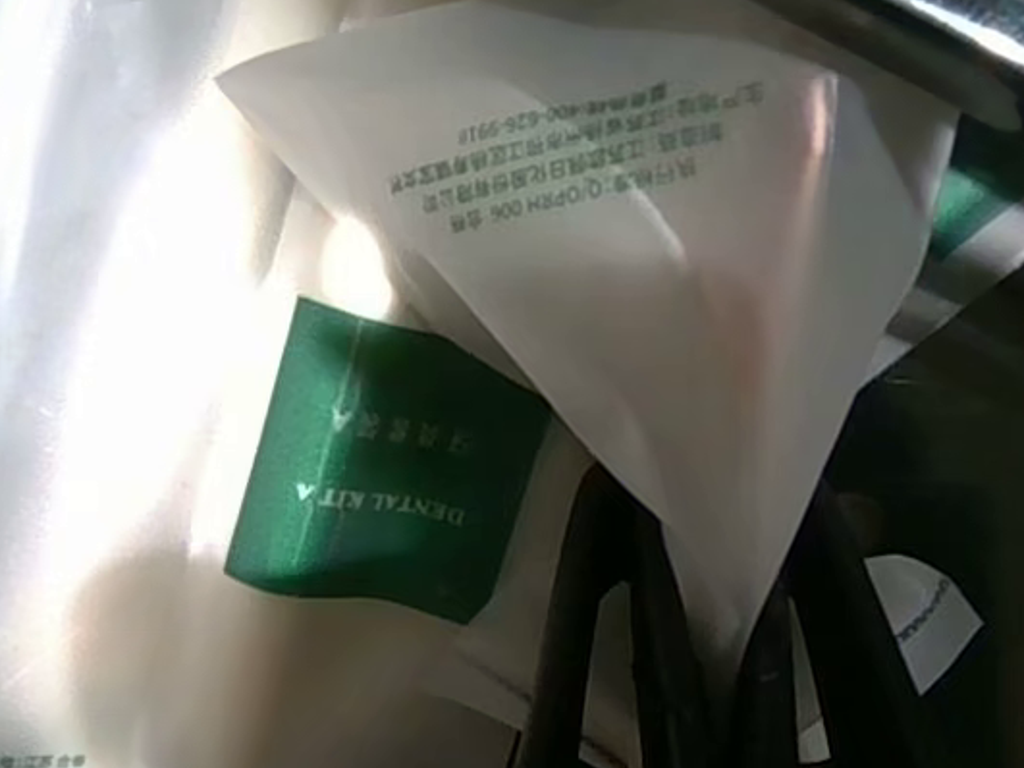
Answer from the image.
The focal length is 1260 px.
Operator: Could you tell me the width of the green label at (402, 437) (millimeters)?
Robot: 27 millimetres
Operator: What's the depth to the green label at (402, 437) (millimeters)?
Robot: 128 millimetres
